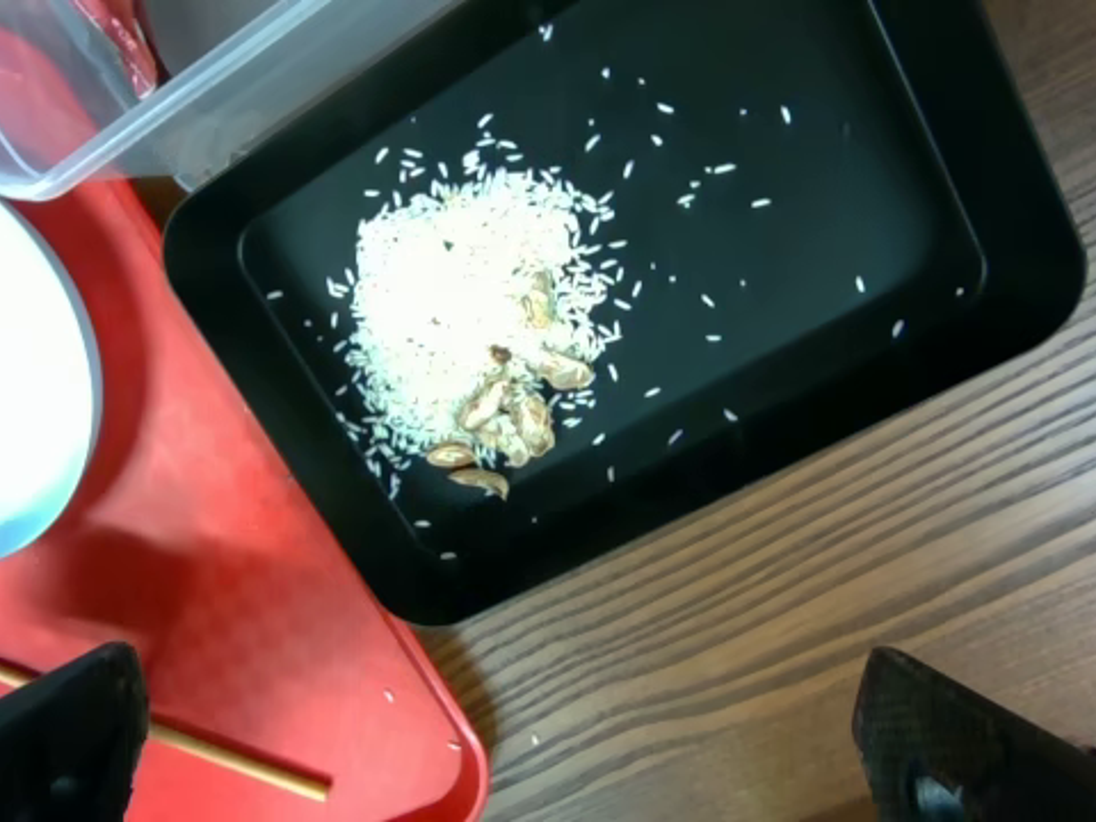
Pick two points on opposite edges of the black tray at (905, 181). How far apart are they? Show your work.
Real size: about 27.4 cm
Edge pixels: (255, 412), (998, 55)
Size in pixels = sqrt((998 - 255)^2 + (412 - 55)^2) = 824 px
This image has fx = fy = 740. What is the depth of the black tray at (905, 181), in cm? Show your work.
Distance from the camera = focal length * real size / size in pixels = 740 * 27.4 / 824 = 24.6 cm
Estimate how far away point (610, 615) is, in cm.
32.4
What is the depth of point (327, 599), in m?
0.337
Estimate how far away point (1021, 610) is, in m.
0.301
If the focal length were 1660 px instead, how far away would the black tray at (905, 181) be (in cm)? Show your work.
Distance from the camera = focal length * real size / size in pixels = 1660 * 27.4 / 824 = 55.2 cm
